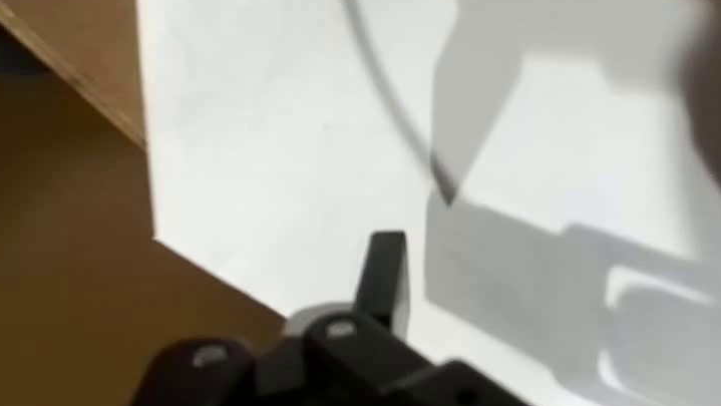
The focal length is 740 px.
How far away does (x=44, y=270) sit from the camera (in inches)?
12.41

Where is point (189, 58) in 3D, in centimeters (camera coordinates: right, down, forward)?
(-4.8, -4.1, 21.9)

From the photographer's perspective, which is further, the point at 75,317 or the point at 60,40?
the point at 75,317

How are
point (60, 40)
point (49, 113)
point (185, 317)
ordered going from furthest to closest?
point (49, 113)
point (185, 317)
point (60, 40)

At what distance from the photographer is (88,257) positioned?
308 millimetres

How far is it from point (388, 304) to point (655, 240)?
52 mm

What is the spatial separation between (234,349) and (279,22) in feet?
0.32

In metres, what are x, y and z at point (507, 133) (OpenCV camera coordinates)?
(0.030, -0.014, 0.148)

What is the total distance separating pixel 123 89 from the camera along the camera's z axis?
0.24m

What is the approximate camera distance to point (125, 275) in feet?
0.98

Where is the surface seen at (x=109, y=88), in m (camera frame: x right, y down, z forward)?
(-0.076, -0.035, 0.240)

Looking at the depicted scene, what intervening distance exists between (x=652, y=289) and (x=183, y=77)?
148 millimetres

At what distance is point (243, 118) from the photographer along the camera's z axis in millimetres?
210

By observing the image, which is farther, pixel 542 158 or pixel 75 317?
pixel 75 317

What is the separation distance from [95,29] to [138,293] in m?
0.10

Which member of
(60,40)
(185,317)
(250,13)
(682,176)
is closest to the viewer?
(682,176)

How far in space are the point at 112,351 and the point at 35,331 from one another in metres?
0.04

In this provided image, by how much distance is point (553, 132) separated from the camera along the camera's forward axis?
5.54 inches

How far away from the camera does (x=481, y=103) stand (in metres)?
0.15

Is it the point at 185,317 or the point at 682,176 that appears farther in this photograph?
the point at 185,317

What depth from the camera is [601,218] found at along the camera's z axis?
13.9 cm

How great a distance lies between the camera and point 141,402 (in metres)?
0.10

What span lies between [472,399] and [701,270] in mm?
63
